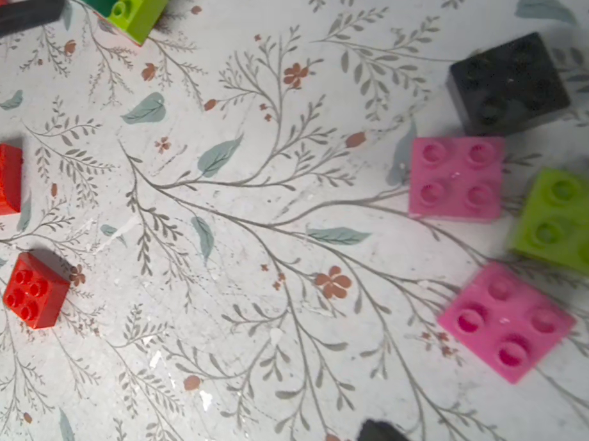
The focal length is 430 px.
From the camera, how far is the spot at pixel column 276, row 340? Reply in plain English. The spot at pixel column 276, row 340 has a depth from the camera of 23.4 centimetres.
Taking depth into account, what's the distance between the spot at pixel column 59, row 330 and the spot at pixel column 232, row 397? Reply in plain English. From the spot at pixel column 59, row 330 to the spot at pixel column 232, row 397 it is 12.7 centimetres.
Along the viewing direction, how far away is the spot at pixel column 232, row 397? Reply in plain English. The camera is separated from the spot at pixel column 232, row 397 by 23.6 centimetres.
